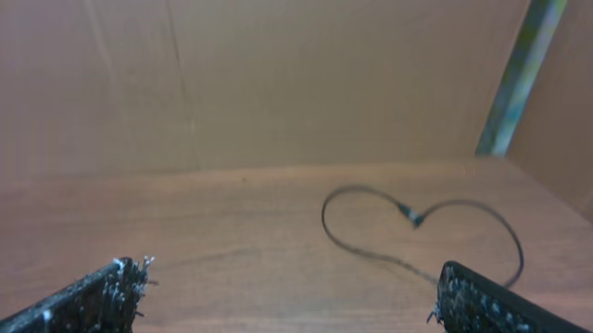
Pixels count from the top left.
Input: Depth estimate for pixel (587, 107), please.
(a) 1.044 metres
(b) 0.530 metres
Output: (b) 0.530 metres
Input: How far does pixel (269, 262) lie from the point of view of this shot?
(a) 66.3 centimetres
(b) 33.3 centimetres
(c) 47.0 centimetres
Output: (c) 47.0 centimetres
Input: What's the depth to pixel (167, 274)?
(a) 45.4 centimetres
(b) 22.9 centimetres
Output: (a) 45.4 centimetres
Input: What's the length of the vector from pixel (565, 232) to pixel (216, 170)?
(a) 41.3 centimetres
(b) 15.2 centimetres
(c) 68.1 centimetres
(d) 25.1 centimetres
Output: (c) 68.1 centimetres
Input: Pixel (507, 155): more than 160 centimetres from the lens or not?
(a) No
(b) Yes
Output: (a) No
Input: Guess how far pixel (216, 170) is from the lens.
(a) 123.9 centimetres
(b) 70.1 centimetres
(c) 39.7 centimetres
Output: (b) 70.1 centimetres
